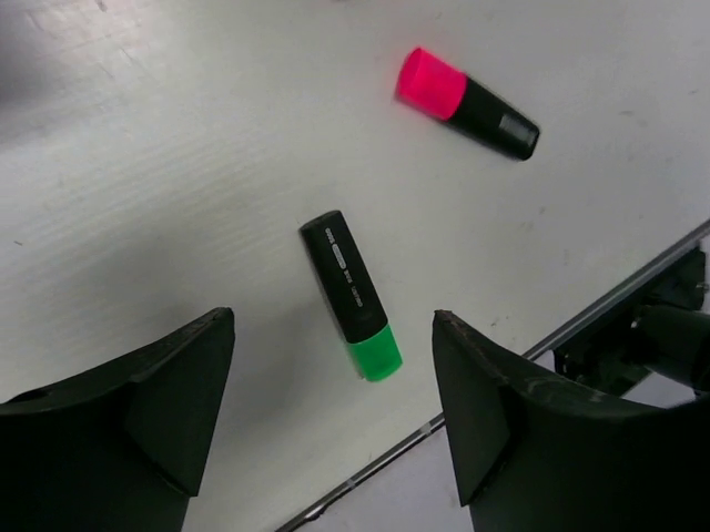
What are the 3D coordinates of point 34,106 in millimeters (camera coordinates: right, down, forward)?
(-120, -63, 166)

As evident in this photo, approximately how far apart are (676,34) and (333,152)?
297 millimetres

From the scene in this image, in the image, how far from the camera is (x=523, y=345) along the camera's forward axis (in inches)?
13.39

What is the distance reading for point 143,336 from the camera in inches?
8.16

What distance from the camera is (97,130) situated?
17.7 cm

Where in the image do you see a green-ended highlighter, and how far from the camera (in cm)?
(352, 293), 23.8 cm

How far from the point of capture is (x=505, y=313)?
32.0cm

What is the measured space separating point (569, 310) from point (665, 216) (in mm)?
132

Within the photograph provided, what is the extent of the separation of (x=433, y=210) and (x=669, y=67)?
239 mm

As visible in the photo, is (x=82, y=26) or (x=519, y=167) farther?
(x=519, y=167)

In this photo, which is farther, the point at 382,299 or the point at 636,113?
the point at 636,113

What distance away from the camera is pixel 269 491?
26.6cm

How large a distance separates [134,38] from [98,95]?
2.8cm

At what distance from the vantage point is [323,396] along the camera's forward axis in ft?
0.870

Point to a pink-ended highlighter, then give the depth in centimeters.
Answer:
[466, 102], 23.7 centimeters

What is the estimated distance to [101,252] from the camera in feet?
0.623

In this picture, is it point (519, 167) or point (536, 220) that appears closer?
point (519, 167)

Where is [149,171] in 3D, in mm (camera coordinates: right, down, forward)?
(-87, -43, 190)

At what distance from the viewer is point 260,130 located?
0.678 ft
